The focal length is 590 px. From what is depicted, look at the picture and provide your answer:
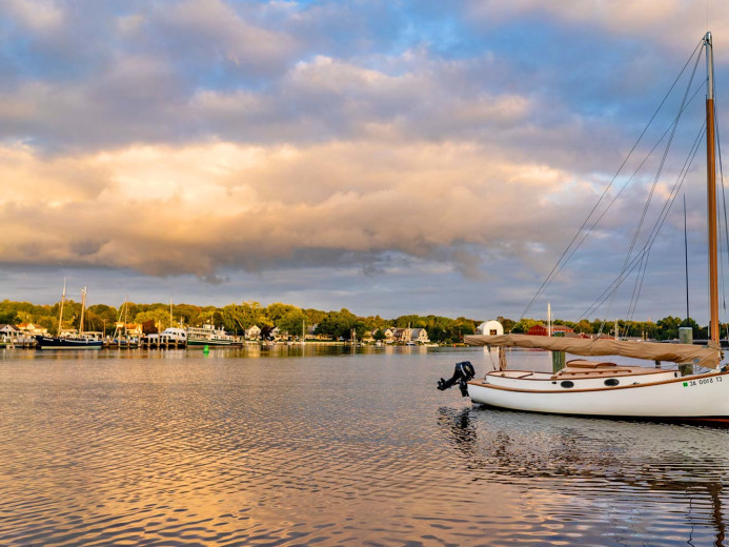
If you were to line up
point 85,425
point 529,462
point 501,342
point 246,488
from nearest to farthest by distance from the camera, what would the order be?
point 246,488 → point 529,462 → point 85,425 → point 501,342

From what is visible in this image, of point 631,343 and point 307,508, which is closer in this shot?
point 307,508

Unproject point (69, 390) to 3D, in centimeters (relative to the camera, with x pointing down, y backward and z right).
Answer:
(920, -4660, -2305)

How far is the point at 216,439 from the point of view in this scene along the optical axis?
2488 centimetres

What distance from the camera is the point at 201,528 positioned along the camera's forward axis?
41.6 ft

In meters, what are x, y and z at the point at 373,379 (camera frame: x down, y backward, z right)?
(11.15, -62.18, 1.01)

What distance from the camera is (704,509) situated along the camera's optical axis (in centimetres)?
1354

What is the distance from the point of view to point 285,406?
37.0 meters

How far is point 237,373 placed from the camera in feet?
230

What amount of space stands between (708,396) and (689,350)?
9.41 feet

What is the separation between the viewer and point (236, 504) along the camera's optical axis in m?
14.6

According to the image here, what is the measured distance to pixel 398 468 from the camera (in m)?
18.7

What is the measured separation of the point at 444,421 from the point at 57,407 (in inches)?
905

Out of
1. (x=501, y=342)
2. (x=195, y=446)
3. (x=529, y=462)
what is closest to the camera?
(x=529, y=462)

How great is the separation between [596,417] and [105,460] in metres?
22.1

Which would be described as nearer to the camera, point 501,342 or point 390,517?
point 390,517

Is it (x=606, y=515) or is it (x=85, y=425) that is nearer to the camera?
(x=606, y=515)

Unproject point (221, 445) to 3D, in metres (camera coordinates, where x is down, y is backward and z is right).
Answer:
(6.79, -23.37, -5.63)

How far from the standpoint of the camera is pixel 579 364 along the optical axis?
1250 inches

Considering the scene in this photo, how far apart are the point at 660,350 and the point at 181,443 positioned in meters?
22.7

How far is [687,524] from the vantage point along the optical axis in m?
12.4

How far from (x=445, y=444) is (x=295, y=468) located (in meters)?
6.98

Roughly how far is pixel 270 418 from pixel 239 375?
37.9 m
